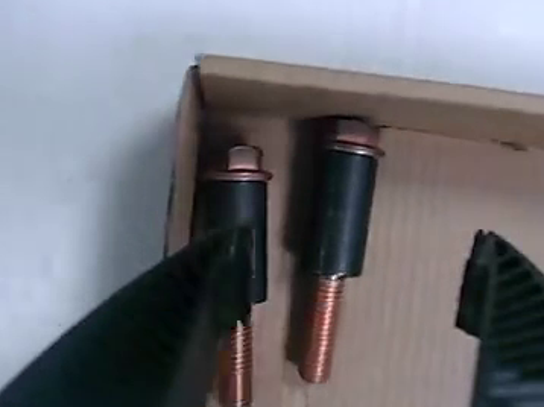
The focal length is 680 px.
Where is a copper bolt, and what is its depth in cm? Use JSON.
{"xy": [328, 292], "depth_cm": 19.3}
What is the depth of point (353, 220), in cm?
18.9
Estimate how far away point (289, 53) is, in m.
0.208
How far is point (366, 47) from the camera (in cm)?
21.0
